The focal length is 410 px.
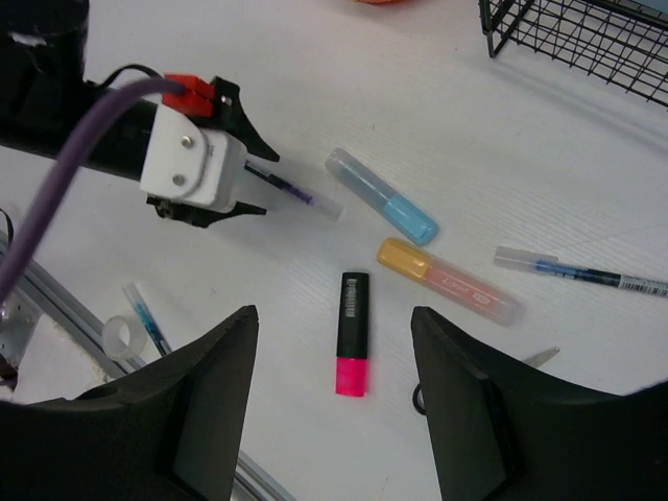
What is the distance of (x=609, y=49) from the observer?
29.7 centimetres

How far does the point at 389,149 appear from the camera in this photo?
36.0 cm

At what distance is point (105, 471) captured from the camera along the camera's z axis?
2.19 inches

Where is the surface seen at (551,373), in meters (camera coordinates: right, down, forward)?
(0.156, 0.088, 0.299)

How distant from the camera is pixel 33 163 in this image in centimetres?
56.4

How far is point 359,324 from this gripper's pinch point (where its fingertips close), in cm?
20.1

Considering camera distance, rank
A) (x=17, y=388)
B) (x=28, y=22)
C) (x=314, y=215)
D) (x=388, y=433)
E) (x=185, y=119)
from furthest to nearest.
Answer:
(x=17, y=388) > (x=314, y=215) > (x=388, y=433) > (x=185, y=119) > (x=28, y=22)

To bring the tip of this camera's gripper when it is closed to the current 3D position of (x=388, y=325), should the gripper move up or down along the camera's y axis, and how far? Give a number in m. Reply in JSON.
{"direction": "down", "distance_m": 0.038}

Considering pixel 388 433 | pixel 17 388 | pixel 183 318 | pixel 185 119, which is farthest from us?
pixel 17 388

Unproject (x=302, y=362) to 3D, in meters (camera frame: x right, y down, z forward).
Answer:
(-0.034, 0.101, 0.379)

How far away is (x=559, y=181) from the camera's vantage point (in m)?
0.305

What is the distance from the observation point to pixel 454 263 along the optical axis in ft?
1.086

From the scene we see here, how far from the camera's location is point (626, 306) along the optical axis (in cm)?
28.3

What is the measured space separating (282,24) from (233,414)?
410 millimetres

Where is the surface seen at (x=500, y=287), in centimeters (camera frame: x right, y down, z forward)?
(12.4, 2.6, 31.6)

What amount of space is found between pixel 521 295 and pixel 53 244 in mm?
562

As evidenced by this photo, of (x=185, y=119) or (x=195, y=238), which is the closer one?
(x=185, y=119)

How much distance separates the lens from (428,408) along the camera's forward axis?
0.125 metres

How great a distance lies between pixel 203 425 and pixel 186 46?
487 millimetres

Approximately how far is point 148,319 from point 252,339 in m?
0.366

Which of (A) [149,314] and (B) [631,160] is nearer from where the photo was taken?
(B) [631,160]

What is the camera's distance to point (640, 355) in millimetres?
278

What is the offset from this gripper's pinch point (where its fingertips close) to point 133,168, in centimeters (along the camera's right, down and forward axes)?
(-13.8, -8.1, 12.7)

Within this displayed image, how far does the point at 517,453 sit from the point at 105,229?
1.761 feet

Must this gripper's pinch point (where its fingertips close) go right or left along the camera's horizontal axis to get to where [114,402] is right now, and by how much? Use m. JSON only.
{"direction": "left", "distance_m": 0.034}

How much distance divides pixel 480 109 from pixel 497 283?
141 mm

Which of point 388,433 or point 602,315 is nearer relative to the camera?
point 602,315
